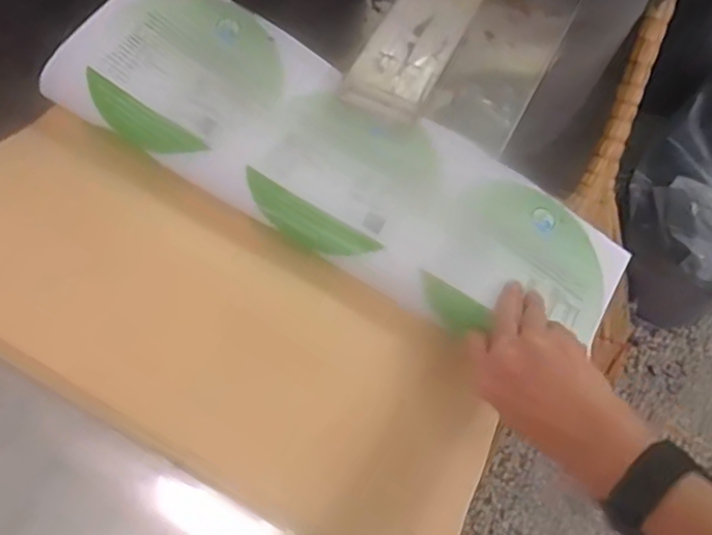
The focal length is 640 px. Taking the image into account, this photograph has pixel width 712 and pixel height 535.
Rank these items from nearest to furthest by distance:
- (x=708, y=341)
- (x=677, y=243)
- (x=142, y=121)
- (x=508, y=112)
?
(x=142, y=121) < (x=508, y=112) < (x=677, y=243) < (x=708, y=341)

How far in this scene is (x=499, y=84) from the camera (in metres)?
0.599

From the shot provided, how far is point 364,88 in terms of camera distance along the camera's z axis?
1.751 ft

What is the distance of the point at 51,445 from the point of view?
0.445m

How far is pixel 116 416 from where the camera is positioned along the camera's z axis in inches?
17.96

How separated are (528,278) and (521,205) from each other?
6.4 cm

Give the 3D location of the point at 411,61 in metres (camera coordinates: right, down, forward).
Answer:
(0.049, -0.179, 0.556)

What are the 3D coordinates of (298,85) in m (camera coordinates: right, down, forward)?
(-0.048, -0.154, 0.538)

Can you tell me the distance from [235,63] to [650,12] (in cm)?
72.0

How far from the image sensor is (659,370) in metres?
1.183

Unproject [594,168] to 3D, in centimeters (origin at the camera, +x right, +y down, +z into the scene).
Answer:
(38.2, -15.9, 102.8)

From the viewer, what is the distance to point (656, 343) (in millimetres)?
1202

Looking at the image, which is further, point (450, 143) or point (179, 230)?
point (450, 143)

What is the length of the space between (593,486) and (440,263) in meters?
0.189

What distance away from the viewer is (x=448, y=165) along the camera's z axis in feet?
1.733

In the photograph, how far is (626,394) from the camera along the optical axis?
1152mm

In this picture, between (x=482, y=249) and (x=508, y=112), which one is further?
(x=508, y=112)

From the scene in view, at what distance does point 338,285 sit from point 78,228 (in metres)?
0.200

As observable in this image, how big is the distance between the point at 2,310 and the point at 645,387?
1061mm

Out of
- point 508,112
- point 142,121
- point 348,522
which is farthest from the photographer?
point 508,112

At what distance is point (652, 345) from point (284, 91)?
94.8cm

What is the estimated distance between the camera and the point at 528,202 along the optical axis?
531mm

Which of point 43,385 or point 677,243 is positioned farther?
point 677,243
